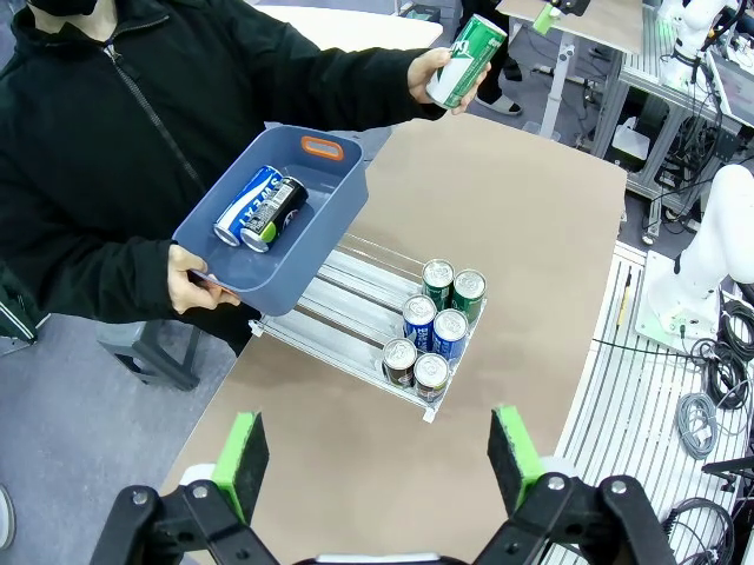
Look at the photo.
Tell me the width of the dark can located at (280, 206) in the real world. 1.9 in
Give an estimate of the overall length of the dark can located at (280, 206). 4.9 in
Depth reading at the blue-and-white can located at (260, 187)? 24.5 in
